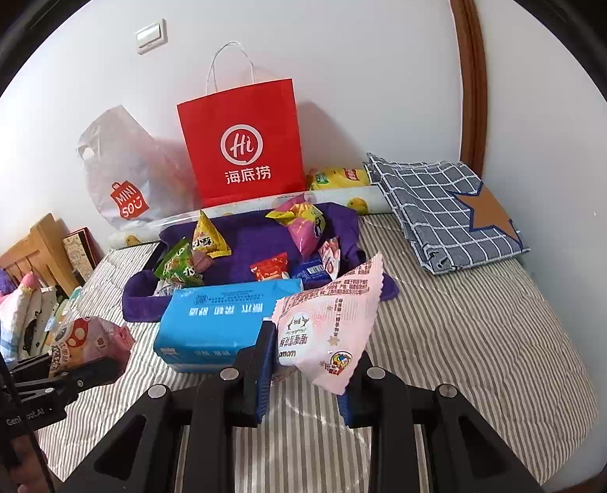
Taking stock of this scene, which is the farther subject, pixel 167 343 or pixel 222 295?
pixel 222 295

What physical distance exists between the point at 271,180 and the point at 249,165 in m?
0.053

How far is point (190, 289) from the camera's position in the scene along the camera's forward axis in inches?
9.84

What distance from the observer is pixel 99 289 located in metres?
0.359

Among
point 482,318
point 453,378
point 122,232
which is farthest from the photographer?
point 122,232

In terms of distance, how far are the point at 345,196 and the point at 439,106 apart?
0.398m

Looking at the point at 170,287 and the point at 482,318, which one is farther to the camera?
the point at 170,287

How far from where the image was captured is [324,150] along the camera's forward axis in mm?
562

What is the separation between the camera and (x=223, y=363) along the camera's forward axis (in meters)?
0.203

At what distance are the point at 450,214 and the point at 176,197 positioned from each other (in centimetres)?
55.8

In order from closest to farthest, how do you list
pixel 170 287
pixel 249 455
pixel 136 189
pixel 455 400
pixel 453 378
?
pixel 455 400
pixel 249 455
pixel 453 378
pixel 170 287
pixel 136 189

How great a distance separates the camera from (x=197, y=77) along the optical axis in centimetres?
43.2

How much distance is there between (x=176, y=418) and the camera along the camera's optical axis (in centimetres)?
5.6

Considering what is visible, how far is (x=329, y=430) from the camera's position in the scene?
0.543 feet

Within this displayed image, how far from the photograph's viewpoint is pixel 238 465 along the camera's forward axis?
0.454 feet

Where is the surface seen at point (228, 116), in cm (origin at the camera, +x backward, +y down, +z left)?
(-39.2, -24.7, 13.9)

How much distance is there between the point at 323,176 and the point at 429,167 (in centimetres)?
25.6

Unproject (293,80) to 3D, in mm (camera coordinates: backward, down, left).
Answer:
(-461, -386, 21)

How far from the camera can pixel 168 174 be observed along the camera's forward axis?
45.1cm

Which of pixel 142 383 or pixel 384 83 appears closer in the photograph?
pixel 142 383

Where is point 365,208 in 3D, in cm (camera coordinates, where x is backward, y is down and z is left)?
(-44.9, -7.4, -11.9)

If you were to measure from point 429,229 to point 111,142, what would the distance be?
59.9 centimetres

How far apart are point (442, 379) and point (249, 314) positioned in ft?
0.677
